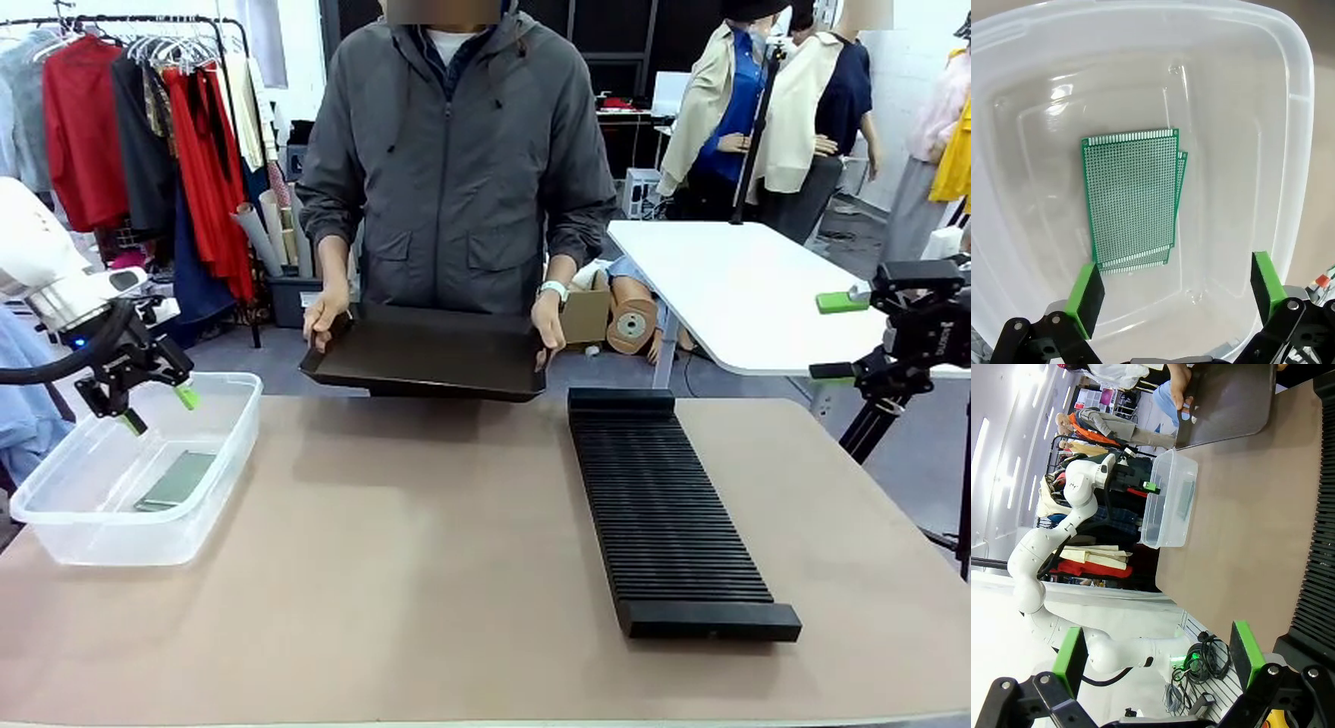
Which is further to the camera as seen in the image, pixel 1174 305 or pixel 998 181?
pixel 1174 305

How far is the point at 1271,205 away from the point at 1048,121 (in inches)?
6.80

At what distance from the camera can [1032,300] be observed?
0.23 m

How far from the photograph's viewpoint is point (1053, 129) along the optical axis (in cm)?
18.4

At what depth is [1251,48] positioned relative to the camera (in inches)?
6.07

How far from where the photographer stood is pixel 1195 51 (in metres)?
0.20

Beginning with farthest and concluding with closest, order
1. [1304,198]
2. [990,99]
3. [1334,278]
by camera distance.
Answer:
1. [1334,278]
2. [1304,198]
3. [990,99]

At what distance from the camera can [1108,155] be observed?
0.21 metres

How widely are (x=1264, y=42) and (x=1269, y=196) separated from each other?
0.361ft

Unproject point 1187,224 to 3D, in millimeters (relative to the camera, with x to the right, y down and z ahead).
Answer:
(34, 42, 271)

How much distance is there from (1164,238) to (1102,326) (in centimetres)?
13.1

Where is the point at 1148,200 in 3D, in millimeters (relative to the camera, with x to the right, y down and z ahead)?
(-4, 15, 239)

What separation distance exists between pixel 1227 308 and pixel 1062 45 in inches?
12.22

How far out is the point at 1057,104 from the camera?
0.18m

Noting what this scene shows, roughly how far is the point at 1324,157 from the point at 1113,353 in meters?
0.40

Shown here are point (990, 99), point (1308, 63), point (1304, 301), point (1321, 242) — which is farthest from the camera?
point (1321, 242)

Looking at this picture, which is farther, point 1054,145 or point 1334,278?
point 1334,278

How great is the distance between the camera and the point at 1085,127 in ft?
0.63

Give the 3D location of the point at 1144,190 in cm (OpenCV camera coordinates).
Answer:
(-0.7, 0.7, 23.4)

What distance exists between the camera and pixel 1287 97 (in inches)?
5.87

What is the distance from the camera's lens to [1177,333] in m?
0.34

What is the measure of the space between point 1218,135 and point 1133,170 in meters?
0.08

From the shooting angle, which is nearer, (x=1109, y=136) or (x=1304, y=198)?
(x=1109, y=136)
